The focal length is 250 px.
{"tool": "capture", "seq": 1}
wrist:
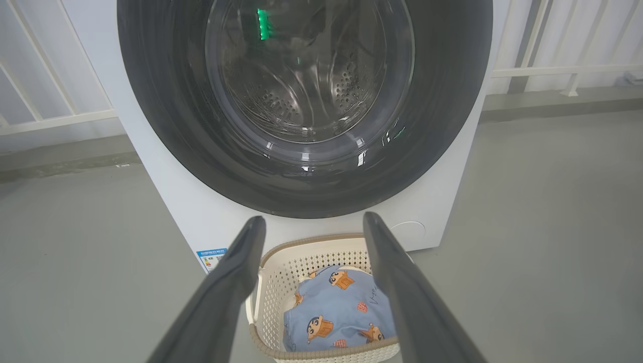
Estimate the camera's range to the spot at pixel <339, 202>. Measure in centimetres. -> 45.1 cm
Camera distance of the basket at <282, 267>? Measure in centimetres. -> 53.0 cm
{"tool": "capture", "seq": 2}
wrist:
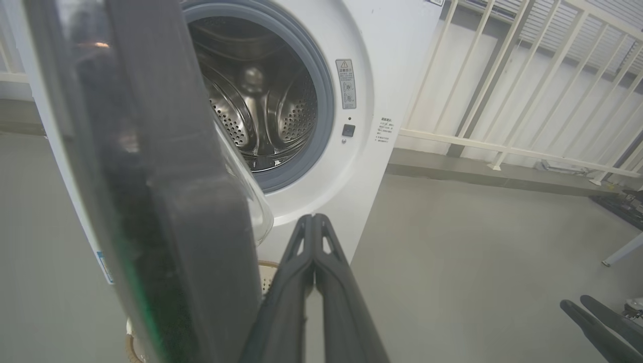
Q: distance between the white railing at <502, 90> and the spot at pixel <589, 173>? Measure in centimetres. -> 91.7 cm
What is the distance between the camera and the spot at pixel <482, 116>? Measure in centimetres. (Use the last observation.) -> 139.8 cm
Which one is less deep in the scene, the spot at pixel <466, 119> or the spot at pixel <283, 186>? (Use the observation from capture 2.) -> the spot at pixel <283, 186>
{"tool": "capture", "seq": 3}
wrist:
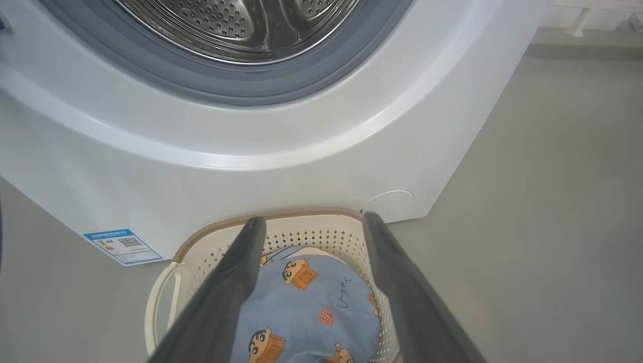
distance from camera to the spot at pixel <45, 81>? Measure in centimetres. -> 20.2 cm
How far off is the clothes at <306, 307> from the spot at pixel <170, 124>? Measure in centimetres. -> 26.6 cm
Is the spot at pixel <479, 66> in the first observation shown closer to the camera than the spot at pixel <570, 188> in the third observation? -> yes
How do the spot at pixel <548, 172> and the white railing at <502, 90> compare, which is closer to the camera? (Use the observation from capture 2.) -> the white railing at <502, 90>
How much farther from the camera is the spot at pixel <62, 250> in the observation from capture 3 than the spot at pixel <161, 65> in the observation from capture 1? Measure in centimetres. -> 13.5 cm
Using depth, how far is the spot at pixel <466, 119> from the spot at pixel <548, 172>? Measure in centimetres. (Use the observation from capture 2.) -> 73.4 cm
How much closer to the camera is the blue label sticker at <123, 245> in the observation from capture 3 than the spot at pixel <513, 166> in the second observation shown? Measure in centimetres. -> 121.0 cm
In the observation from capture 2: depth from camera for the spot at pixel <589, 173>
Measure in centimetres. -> 155.3 cm
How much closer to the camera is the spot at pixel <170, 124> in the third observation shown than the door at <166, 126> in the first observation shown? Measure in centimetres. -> 8.7 cm
